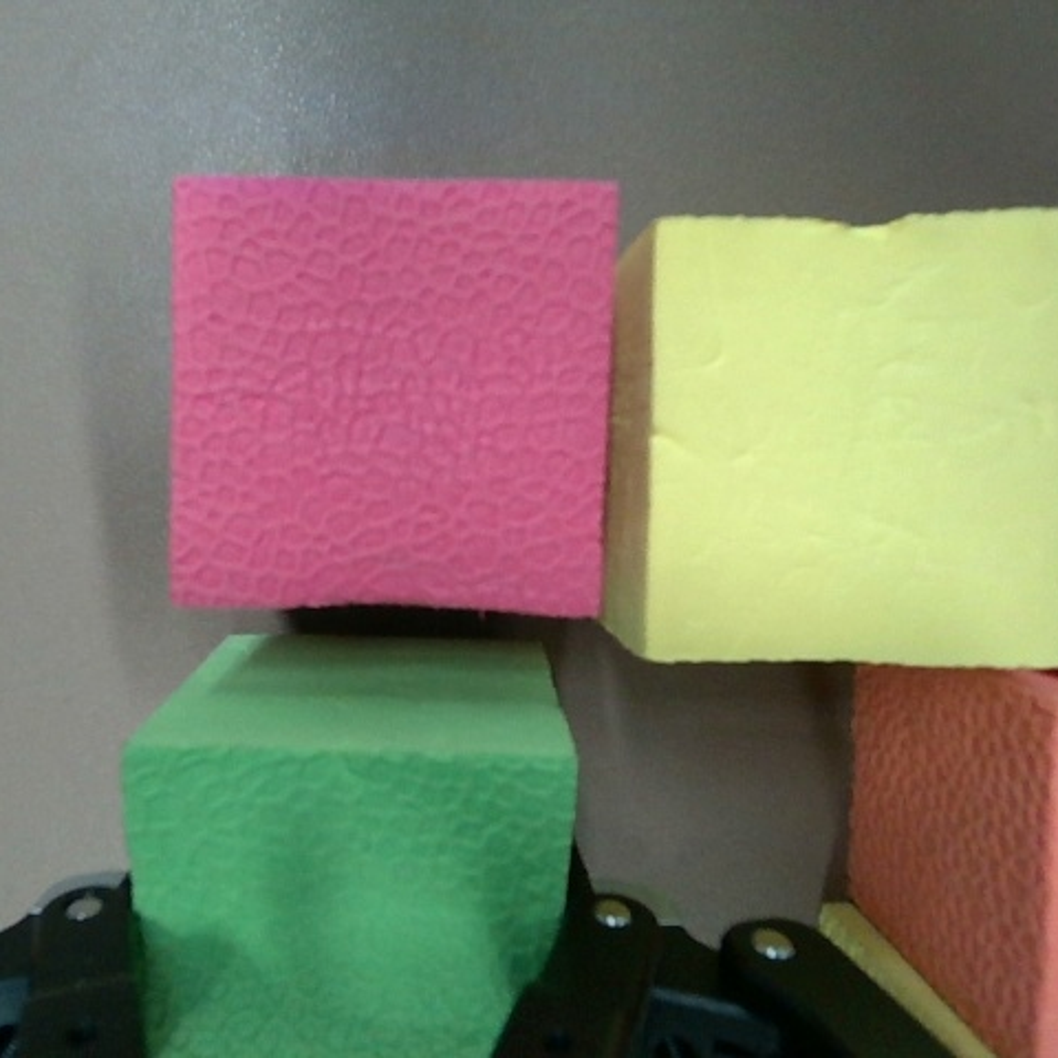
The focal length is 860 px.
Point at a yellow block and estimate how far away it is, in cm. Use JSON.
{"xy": [849, 428], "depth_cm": 11.6}
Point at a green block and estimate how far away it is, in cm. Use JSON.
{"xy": [351, 849], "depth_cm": 10.9}
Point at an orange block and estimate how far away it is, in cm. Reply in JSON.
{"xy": [995, 849], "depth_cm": 13.1}
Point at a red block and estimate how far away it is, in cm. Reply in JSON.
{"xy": [395, 400], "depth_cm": 11.7}
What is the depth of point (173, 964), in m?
0.11
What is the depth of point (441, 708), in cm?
12.3
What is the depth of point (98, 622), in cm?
17.8
